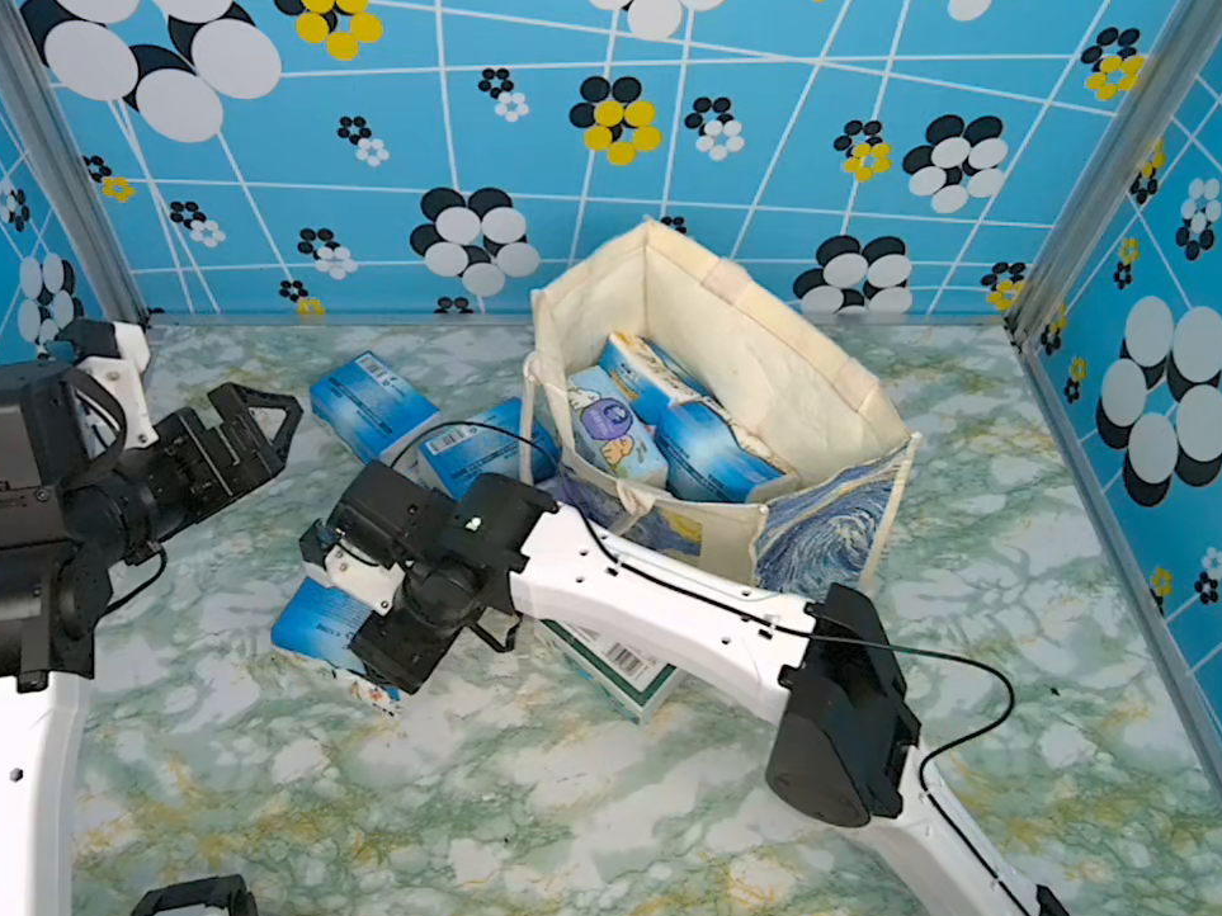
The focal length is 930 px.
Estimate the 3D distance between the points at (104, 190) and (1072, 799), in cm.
120.2
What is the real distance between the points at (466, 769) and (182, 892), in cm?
27.1
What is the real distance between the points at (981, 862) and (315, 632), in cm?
51.8
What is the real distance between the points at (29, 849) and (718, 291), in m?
0.705
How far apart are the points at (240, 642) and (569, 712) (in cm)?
33.8
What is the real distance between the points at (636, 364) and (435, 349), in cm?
32.7
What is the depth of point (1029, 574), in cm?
99.2
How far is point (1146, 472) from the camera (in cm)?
105.7
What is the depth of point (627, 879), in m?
0.806
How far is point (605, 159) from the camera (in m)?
1.094
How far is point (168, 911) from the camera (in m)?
0.650
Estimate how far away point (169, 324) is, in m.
1.249
